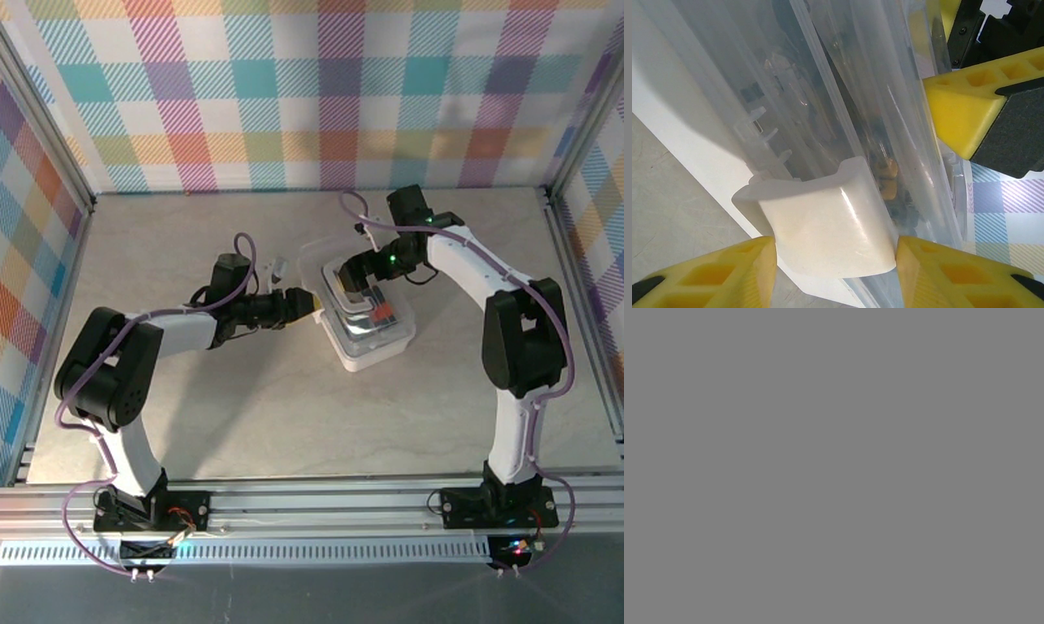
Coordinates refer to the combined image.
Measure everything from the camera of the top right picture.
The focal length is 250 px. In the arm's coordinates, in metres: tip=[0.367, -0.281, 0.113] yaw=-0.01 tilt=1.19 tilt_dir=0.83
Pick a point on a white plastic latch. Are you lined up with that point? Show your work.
White plastic latch: pixel (826, 238)
Spot straight below the gripper: (836, 250)
Offset right in the picture ~ -0.007 m
Offset up in the picture ~ 0.004 m
Picture right, in the arm's axes = (cos(yaw), sin(yaw)) = (cos(-0.01), sin(-0.01)) = (1.000, -0.010)
Picture up, in the arm's axes = (-sin(yaw), cos(yaw)) = (0.010, 1.000)
Move = offset right * picture right + offset up * picture up = -0.007 * (1.000, -0.010) + 0.004 * (0.010, 1.000) = (-0.007, 0.004) m
Target = tip + move = (0.367, -0.281) + (-0.007, 0.004) = (0.360, -0.277) m
Length of the move = sqrt((-0.007)**2 + 0.004**2) = 0.008 m
Lined up (within 0.02 m)? 0.008 < 0.02, so yes
